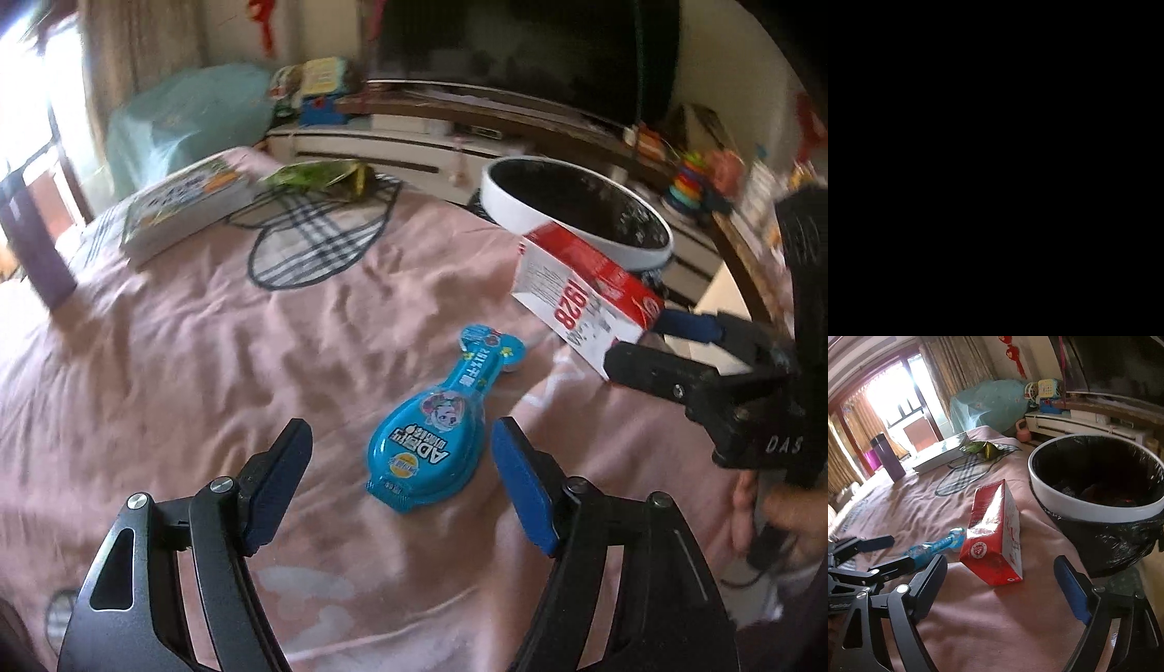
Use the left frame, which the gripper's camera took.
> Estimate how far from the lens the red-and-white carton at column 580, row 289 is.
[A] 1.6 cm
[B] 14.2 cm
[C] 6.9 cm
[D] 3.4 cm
B
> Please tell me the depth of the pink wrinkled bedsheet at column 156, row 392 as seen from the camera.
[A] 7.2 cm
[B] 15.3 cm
B
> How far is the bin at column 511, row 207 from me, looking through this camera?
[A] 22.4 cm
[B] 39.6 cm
A
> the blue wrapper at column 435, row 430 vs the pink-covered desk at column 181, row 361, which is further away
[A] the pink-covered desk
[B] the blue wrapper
A
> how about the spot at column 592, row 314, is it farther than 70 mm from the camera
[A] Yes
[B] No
A
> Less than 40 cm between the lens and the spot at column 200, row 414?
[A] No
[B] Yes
B
